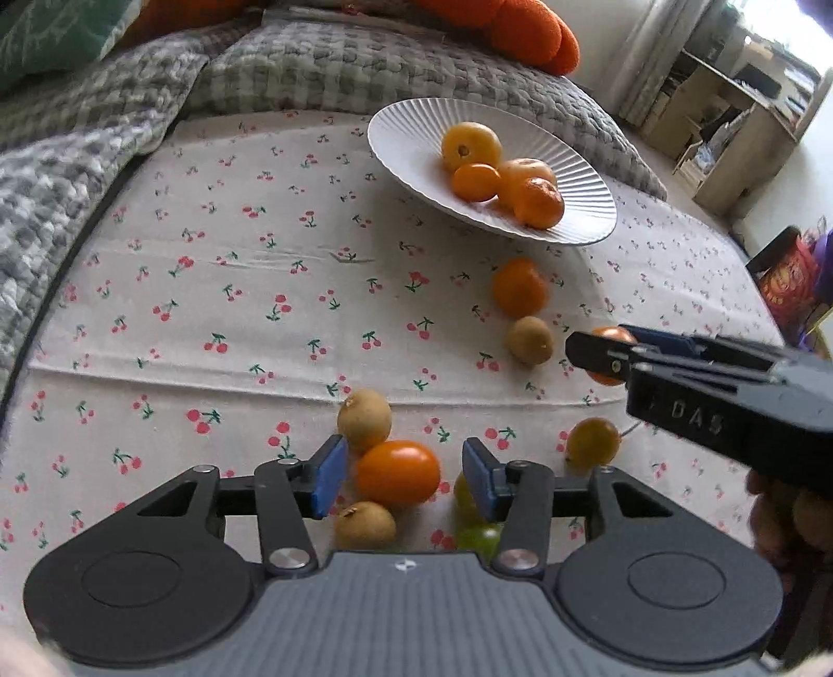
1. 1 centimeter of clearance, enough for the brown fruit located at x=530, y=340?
No
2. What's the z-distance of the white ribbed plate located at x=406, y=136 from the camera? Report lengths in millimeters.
286
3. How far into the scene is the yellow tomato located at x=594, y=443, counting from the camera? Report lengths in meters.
0.183
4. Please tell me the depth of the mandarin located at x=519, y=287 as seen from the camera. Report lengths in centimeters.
22.5
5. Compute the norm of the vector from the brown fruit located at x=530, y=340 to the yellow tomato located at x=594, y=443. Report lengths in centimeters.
6.9
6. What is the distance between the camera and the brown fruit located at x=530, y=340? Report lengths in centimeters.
21.3
